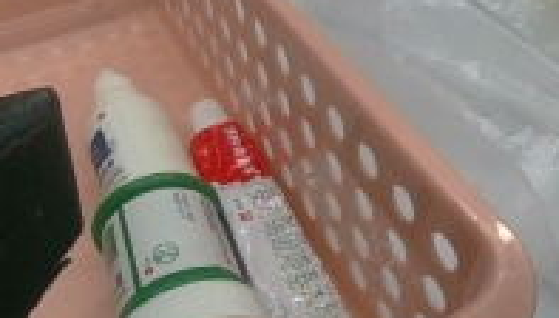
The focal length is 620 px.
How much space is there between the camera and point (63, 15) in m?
0.317

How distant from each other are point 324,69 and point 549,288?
109 millimetres

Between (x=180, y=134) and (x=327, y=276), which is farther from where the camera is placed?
(x=180, y=134)

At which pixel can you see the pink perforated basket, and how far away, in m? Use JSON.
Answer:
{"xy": [375, 180], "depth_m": 0.145}

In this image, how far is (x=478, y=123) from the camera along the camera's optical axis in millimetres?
247

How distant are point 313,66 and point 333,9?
15.8 centimetres

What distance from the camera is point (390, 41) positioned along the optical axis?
28.2cm

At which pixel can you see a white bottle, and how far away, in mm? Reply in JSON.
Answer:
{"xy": [165, 265], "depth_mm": 166}

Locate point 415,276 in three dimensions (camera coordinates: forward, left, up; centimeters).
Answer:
(14.2, -3.2, -2.8)

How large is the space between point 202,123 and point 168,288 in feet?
0.285

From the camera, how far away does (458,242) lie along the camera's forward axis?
0.392 feet

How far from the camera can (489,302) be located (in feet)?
0.335

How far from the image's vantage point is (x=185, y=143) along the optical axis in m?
0.250

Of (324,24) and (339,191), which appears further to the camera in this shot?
(324,24)

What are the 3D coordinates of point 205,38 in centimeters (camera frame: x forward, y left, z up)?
(24.3, 2.8, 4.7)

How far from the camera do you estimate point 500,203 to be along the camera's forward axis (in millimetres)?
218

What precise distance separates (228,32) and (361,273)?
9.5 cm

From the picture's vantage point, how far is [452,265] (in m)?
0.124

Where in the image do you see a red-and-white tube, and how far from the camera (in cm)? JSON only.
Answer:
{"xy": [282, 265], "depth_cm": 19.1}

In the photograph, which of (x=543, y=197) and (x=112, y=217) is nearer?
(x=112, y=217)
